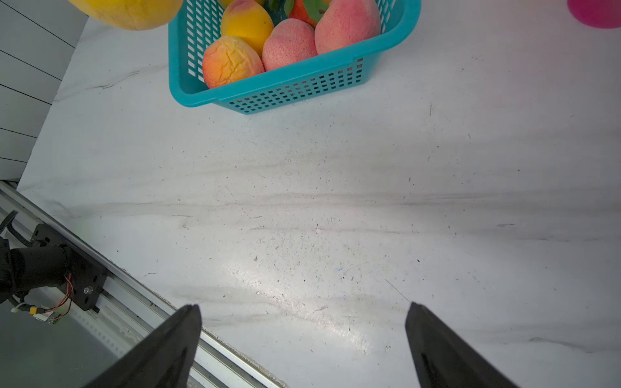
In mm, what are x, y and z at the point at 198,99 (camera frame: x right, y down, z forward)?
(-113, -95, 234)

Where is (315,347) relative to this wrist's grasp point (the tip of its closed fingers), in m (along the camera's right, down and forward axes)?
(0.014, 0.127, 0.174)

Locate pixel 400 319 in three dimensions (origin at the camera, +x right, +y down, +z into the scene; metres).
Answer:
(0.112, 0.135, 0.251)

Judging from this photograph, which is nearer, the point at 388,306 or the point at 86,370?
the point at 388,306

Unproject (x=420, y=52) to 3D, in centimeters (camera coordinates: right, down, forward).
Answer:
(15.4, -17.4, 28.5)

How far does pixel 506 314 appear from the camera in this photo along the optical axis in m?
0.227

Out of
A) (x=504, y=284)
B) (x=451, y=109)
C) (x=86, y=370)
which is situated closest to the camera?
(x=504, y=284)

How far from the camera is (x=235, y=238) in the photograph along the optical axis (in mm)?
317

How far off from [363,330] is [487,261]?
15.6 cm

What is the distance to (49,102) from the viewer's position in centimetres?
47.7

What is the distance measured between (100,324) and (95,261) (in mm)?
97

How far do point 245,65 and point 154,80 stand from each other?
0.267 m

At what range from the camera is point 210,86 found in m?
0.256

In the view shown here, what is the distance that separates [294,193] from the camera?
0.303 metres

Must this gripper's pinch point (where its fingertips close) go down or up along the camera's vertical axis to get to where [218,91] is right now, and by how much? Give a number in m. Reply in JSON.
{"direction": "up", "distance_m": 0.151}

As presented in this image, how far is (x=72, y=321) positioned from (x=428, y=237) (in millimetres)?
577

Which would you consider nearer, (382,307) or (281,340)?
(382,307)

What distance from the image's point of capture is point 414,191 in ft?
0.870

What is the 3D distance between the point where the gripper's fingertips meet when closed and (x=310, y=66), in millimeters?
197

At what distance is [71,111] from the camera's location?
1.480ft

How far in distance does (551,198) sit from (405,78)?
0.203m

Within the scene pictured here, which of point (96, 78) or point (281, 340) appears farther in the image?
point (96, 78)

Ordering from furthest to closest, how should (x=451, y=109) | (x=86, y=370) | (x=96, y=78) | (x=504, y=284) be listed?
1. (x=96, y=78)
2. (x=86, y=370)
3. (x=451, y=109)
4. (x=504, y=284)

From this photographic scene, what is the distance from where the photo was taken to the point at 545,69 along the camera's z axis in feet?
0.813

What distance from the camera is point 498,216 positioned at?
0.240 meters

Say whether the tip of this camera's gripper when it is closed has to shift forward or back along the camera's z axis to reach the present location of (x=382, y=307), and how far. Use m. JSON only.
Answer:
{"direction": "forward", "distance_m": 0.162}

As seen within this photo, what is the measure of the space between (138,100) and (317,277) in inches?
17.25
